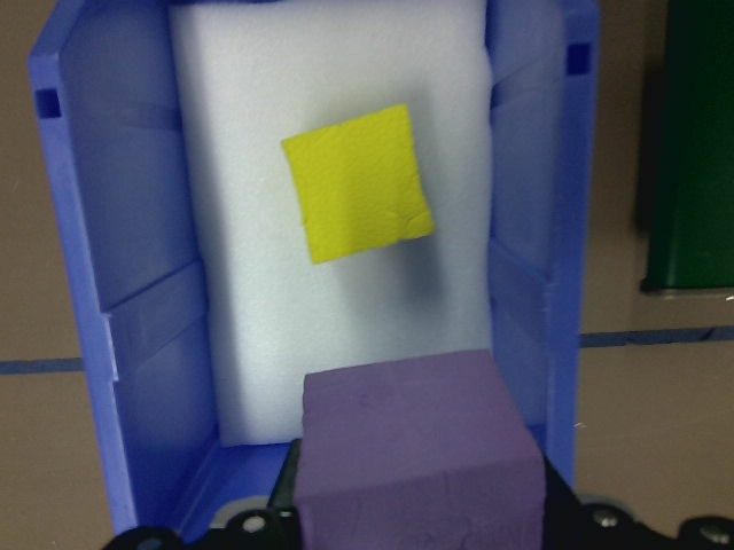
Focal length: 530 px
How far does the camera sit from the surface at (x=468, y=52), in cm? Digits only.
28
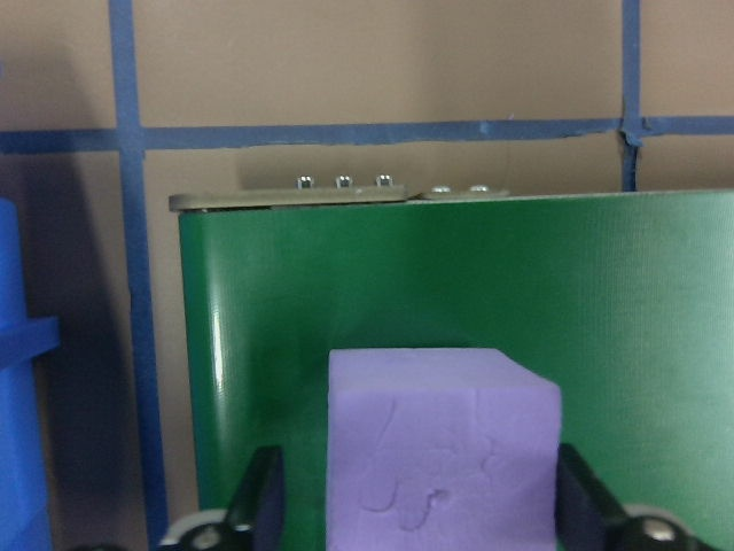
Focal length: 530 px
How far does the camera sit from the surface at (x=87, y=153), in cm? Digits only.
24
